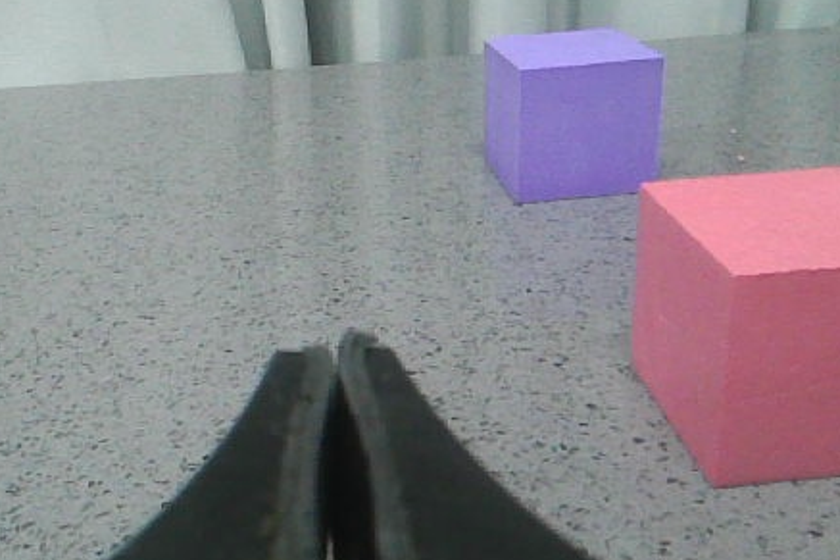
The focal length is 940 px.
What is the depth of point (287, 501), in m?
0.080
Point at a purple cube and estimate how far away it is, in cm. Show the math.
Position in the image: (573, 99)
Edges: (486, 117), (659, 114)
Size in the image = √((659 − 486)² + (117 − 114)²) = 173 px
Physical size ≈ 7.6 cm
Depth = focal length × physical size / size in the image = 940 × 7.6 / 173 = 41.3 cm
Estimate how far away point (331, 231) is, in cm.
39.0
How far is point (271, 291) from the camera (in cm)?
34.5
